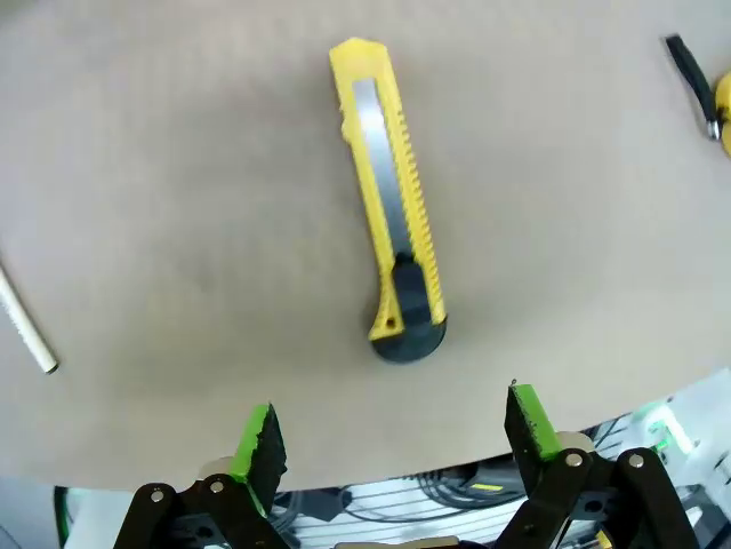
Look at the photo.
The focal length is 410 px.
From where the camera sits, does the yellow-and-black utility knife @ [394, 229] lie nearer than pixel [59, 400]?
yep
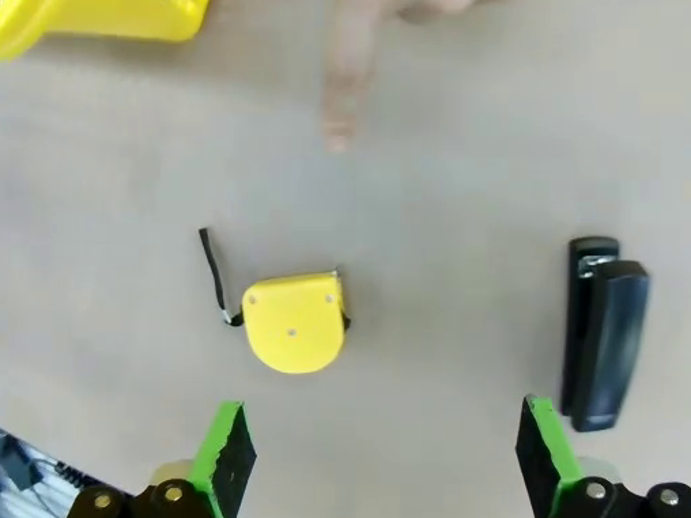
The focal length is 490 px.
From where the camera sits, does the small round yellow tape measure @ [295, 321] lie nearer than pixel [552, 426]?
nope
